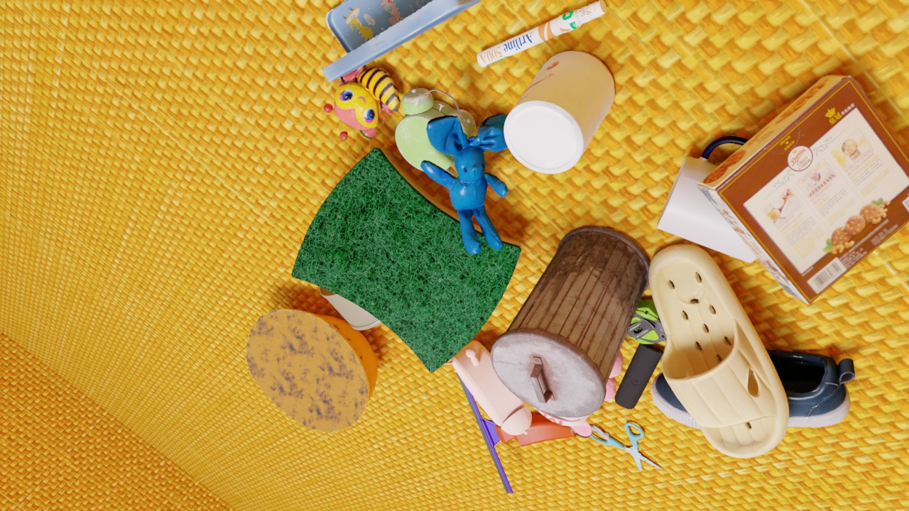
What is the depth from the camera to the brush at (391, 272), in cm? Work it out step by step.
Edge pixels: (322, 203), (487, 319)
Physical span parallel to the image plane ~ 26.1 cm
Apparent span = sqrt((487 - 322)**2 + (319 - 203)**2) = 202 px
Focal length ~ 650 px
Distance from the camera = focal length * physical span / apparent span = 650 * 26.1 / 202 = 84.0 cm
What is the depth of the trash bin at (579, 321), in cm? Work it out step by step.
Edge pixels: (633, 241), (527, 403)
Physical span parallel to the image plane ~ 22.5 cm
Apparent span = sqrt((633 - 527)**2 + (403 - 241)**2) = 194 px
Distance from the camera = focal length * physical span / apparent span = 650 * 22.5 / 194 = 75.4 cm
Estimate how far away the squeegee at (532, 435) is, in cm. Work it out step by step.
Edge pixels: (461, 383), (574, 435)
Physical span parallel to the image plane ~ 21.1 cm
Apparent span = sqrt((574 - 461)**2 + (435 - 383)**2) = 124 px
Distance from the camera = focal length * physical span / apparent span = 650 * 21.1 / 124 = 110.6 cm
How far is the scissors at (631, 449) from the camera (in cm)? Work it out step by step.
Edge pixels: (594, 425), (661, 468)
Physical span parallel to the image plane ~ 12.8 cm
Apparent span = sqrt((661 - 594)**2 + (468 - 425)**2) = 80 px
Distance from the camera = focal length * physical span / apparent span = 650 * 12.8 / 80 = 104.0 cm
